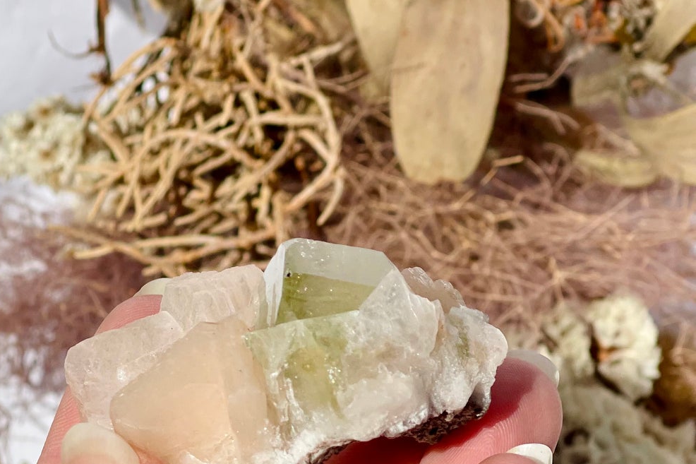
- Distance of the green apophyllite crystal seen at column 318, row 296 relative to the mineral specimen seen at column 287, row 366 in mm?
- Around 9 millimetres
